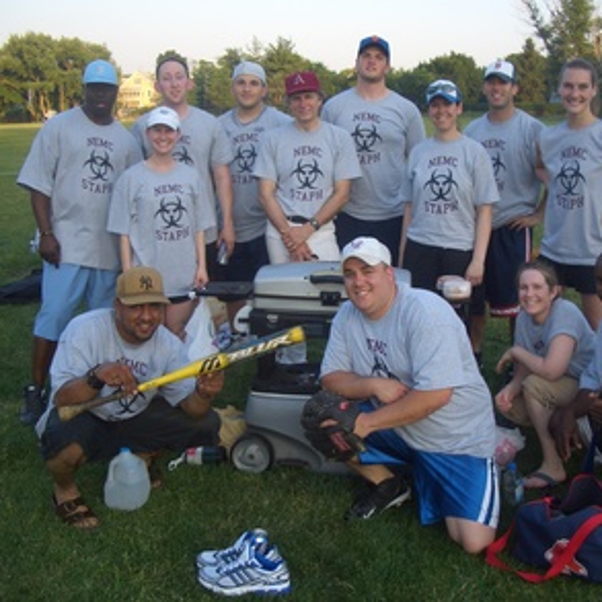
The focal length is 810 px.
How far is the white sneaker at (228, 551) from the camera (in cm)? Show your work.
Edges: (196, 565), (267, 532)
Physical size across the line of sight ≈ 27.8 cm
Size in the image = √((267 - 196)² + (565 - 532)²) = 78 px
Depth = focal length × physical size / size in the image = 810 × 27.8 / 78 = 288.7 cm
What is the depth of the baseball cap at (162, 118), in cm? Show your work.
Edges: (146, 118), (180, 121)
Physical size across the line of sight ≈ 15.9 cm
Size in the image = √((180 - 146)² + (121 - 118)²) = 34 px
Depth = focal length × physical size / size in the image = 810 × 15.9 / 34 = 378.8 cm
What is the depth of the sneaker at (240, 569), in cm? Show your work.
Edges: (197, 574), (288, 569)
Physical size across the line of sight ≈ 30.4 cm
Size in the image = √((288 - 197)² + (574 - 569)²) = 91 px
Depth = focal length × physical size / size in the image = 810 × 30.4 / 91 = 270.6 cm
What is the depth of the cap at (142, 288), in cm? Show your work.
Edges: (115, 297), (167, 297)
Physical size across the line of sight ≈ 20.1 cm
Size in the image = 167 - 115 = 52 px
Depth = focal length × physical size / size in the image = 810 × 20.1 / 52 = 313.1 cm
